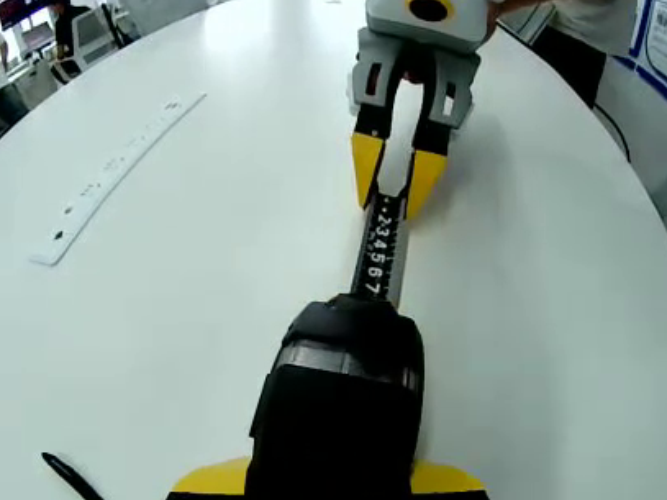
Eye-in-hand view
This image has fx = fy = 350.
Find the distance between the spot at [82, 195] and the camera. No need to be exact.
approx. 29cm
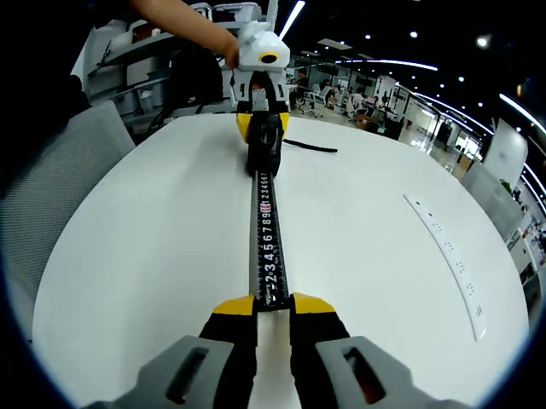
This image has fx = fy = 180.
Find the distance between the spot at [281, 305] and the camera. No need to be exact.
approx. 11cm
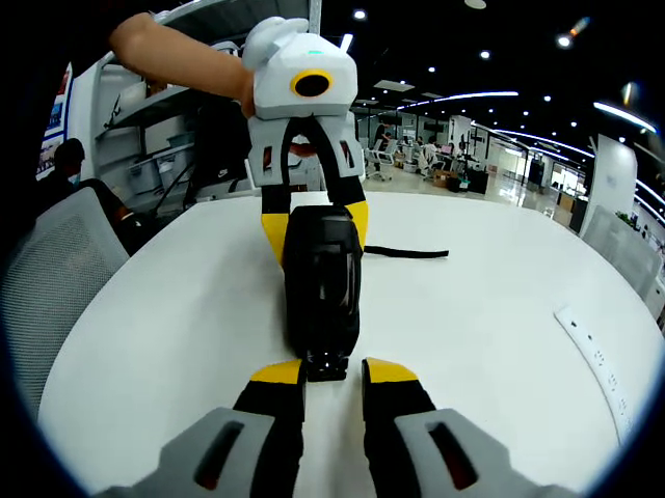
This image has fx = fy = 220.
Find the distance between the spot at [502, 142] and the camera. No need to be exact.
approx. 408cm
